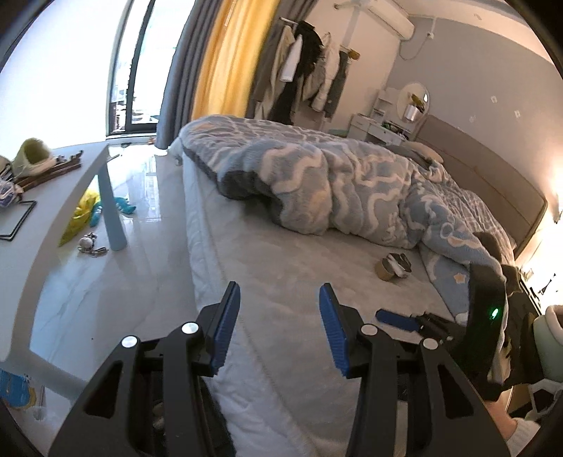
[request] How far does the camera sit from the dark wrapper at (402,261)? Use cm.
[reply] Around 40.2 cm.
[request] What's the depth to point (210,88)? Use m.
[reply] Around 1.425 m.
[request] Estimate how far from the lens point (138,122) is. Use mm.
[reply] Around 1644 mm.
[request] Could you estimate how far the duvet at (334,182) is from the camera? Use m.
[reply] Around 0.405 m.
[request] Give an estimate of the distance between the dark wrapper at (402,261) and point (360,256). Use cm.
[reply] Around 9.4 cm.
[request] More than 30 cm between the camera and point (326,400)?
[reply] No.
